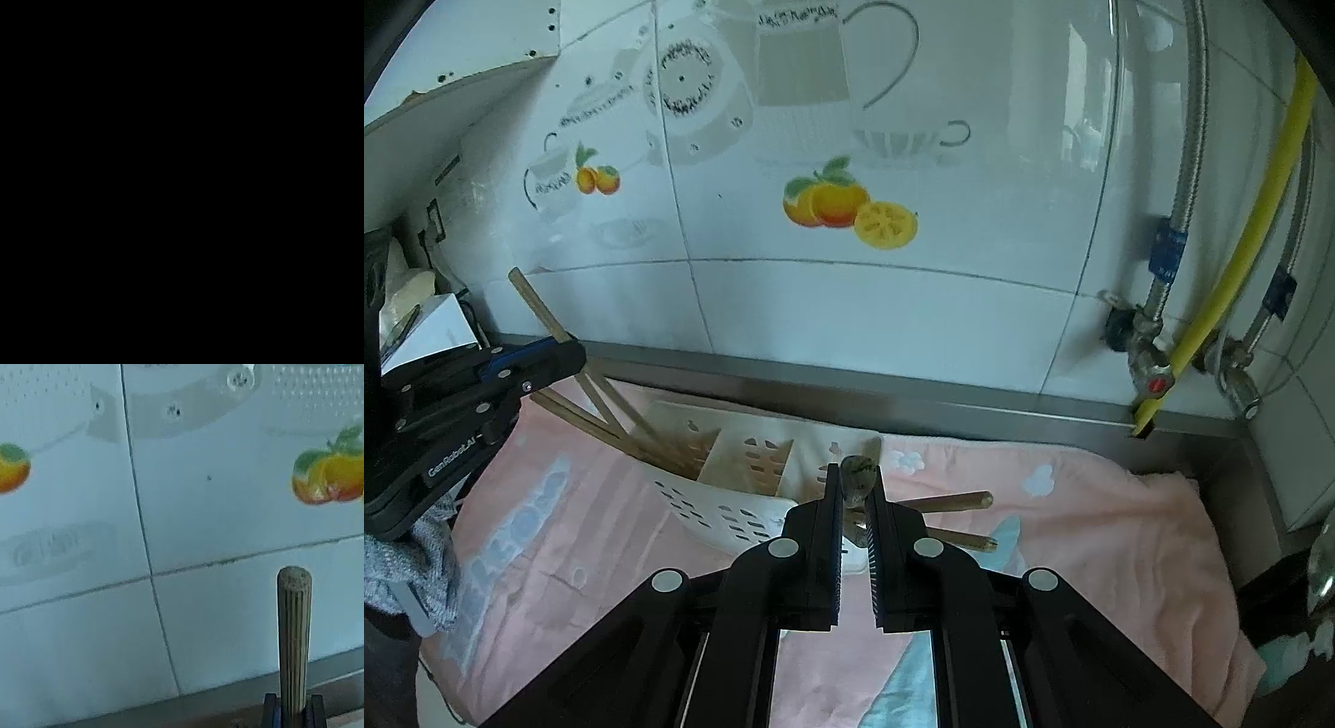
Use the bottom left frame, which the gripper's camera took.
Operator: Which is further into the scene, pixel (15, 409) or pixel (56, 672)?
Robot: It would be pixel (56, 672).
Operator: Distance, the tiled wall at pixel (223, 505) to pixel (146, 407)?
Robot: Just about 7.9 centimeters.
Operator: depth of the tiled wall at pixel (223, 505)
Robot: About 26.1 centimeters from the camera.
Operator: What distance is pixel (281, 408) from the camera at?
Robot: Approximately 24.0 centimeters.
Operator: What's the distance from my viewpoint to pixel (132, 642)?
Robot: Its depth is about 29.0 centimeters.
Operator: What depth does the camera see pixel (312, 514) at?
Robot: It's 27.2 centimeters away.
